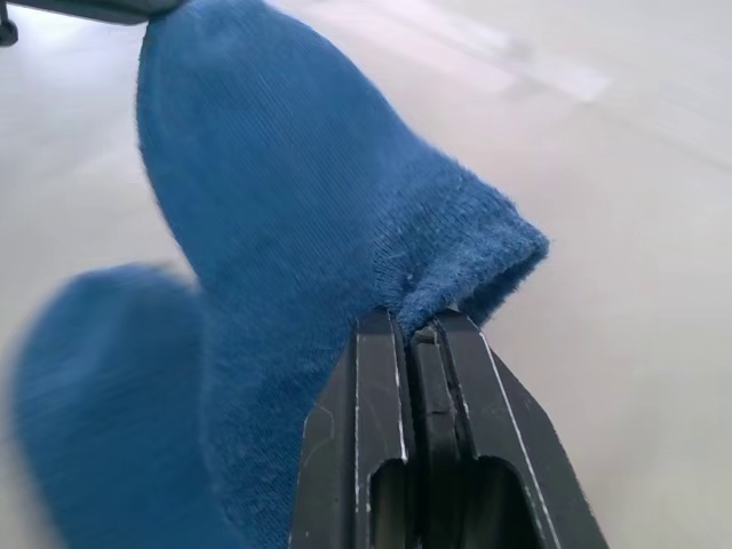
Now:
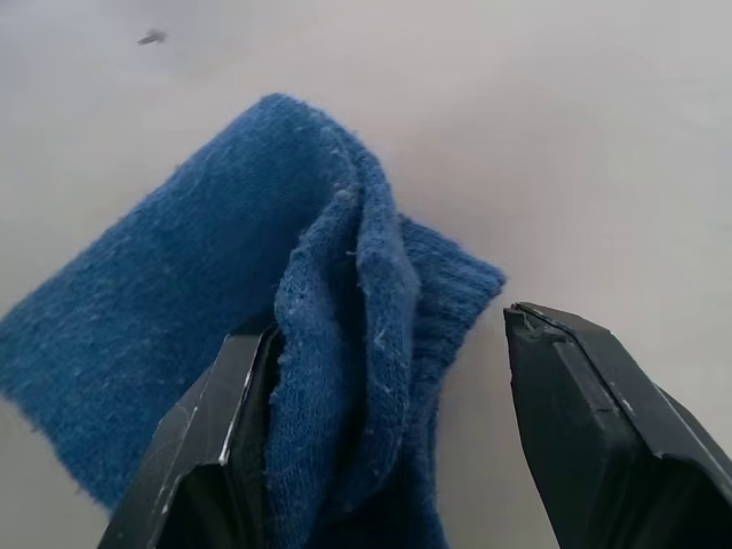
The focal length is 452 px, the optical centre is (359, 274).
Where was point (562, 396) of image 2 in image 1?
on the gripper
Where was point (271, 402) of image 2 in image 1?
on the gripper
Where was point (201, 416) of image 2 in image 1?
on the gripper
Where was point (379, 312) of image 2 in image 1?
moved
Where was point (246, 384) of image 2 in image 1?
on the gripper
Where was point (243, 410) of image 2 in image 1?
on the gripper
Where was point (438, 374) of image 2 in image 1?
on the gripper
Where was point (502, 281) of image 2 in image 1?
on the gripper
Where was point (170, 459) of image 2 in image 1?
on the gripper
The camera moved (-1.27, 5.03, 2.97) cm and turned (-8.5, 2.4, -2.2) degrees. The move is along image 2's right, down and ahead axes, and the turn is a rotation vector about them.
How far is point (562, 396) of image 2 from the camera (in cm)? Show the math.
Same point in image 1: it moves with the camera, so can't triangulate
Depth by eye ≈ 7.0 cm
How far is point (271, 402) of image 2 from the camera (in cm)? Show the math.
Same point in image 1: it moves with the camera, so can't triangulate
Depth by eye ≈ 6.9 cm
